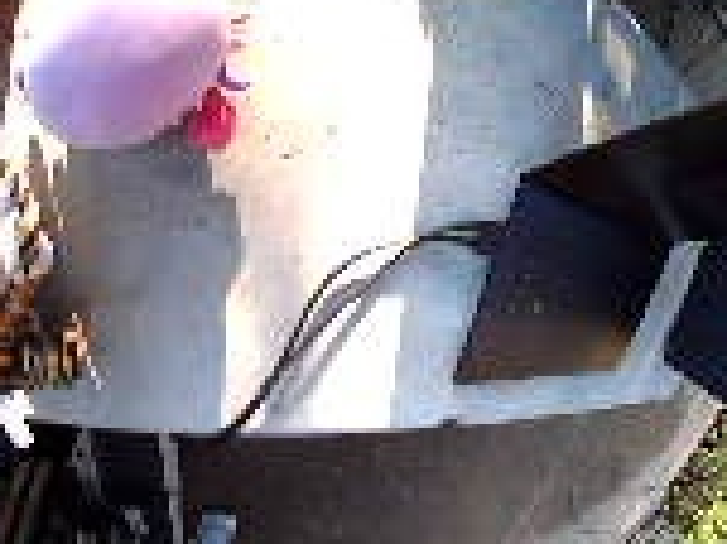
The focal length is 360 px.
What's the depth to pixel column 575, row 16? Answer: It's roughly 296 millimetres from the lens.
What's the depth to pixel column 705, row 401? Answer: It's roughly 2018 millimetres from the lens.
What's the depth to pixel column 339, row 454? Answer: It's roughly 1039 millimetres from the lens.
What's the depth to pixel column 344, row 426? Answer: It's roughly 384 millimetres from the lens.
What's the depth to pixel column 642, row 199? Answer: It's roughly 308 millimetres from the lens.
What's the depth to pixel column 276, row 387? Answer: It's roughly 342 millimetres from the lens.
